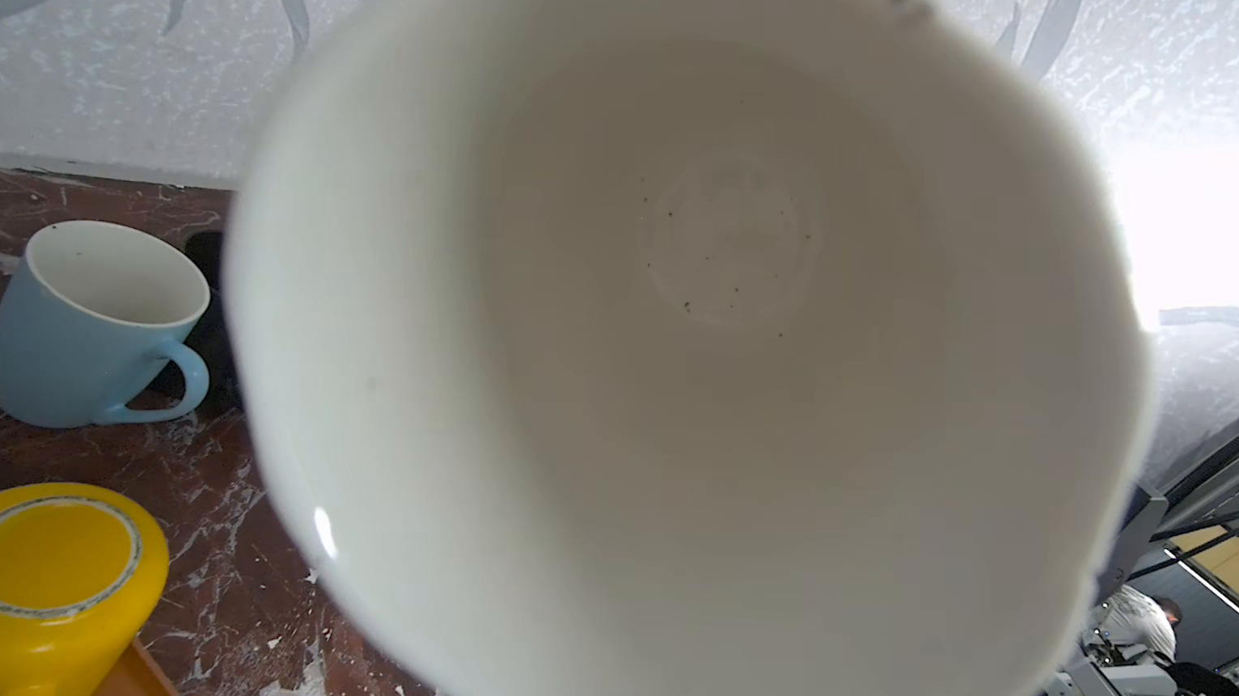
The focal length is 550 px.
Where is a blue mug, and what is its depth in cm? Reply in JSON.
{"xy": [103, 283], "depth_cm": 35.1}
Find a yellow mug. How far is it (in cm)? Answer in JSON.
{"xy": [22, 592], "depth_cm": 21.1}
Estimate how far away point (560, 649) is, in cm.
7.0
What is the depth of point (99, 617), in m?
0.221
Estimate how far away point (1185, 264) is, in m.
0.649
